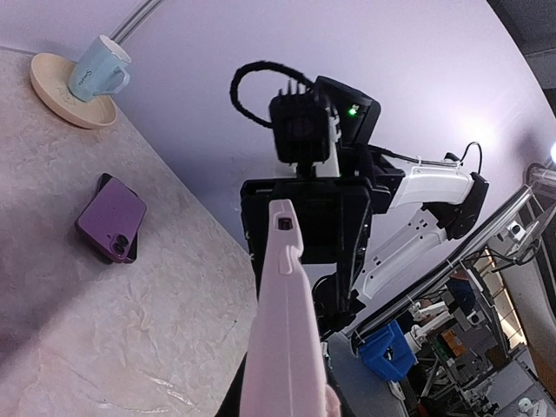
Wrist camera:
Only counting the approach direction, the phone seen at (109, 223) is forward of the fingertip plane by 8.7 inches.
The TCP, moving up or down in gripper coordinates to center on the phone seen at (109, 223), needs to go 2.8 inches down.
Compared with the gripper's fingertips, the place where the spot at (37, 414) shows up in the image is lower.
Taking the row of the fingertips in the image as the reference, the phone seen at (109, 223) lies above it.
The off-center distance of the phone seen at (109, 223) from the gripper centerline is 7.8 inches left.
